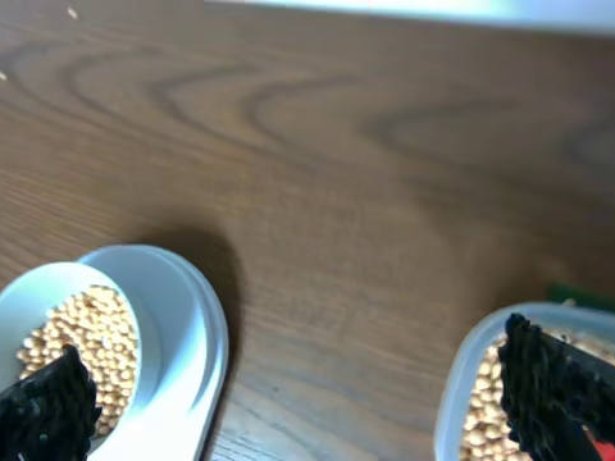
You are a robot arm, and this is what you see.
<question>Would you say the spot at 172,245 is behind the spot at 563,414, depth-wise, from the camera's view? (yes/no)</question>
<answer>yes</answer>
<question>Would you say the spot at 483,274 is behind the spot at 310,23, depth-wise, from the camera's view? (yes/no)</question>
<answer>no</answer>
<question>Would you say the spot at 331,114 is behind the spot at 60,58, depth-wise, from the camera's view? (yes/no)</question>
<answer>no</answer>
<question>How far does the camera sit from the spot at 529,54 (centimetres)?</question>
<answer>31.9 centimetres</answer>
